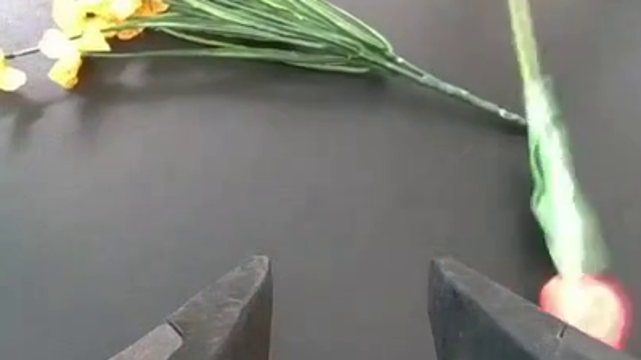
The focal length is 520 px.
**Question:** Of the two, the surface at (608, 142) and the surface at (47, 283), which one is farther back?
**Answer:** The surface at (608, 142)

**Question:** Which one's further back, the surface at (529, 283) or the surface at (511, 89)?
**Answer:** The surface at (511, 89)

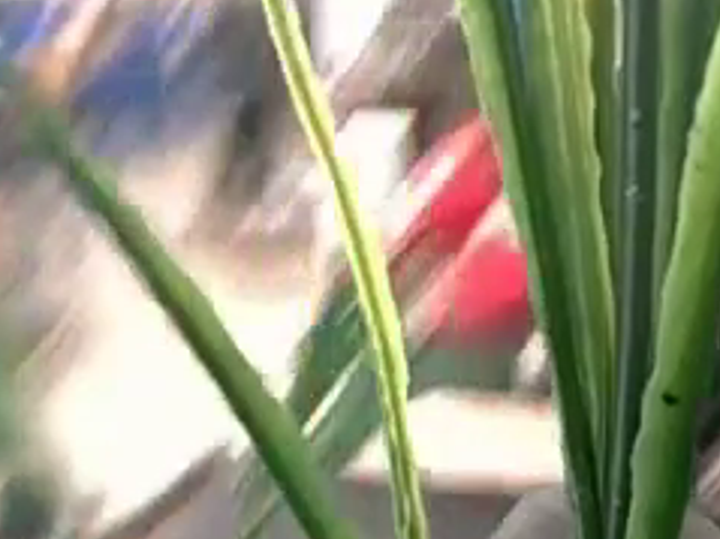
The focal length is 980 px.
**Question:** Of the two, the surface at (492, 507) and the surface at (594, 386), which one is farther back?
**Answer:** The surface at (492, 507)

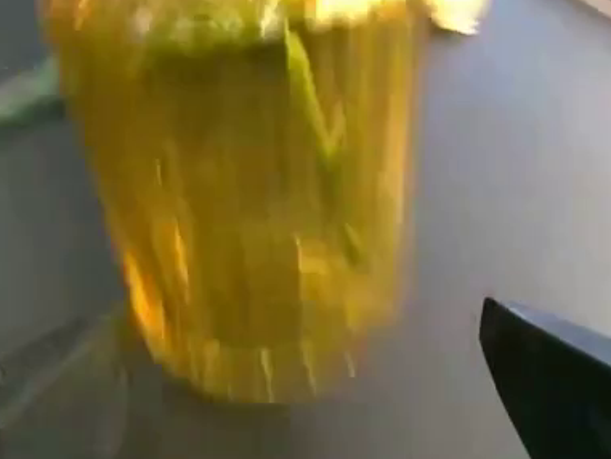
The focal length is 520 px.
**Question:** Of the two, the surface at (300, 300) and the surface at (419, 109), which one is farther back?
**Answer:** The surface at (419, 109)

